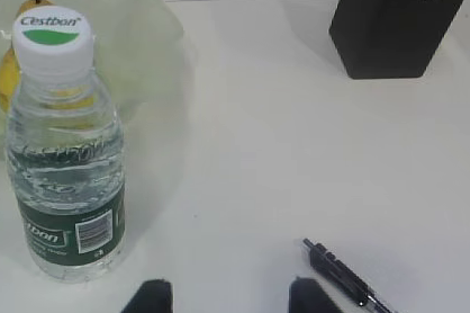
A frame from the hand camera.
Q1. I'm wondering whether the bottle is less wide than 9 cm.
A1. Yep

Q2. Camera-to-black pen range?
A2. 37.3 cm

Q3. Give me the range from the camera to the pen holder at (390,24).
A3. 46.0 cm

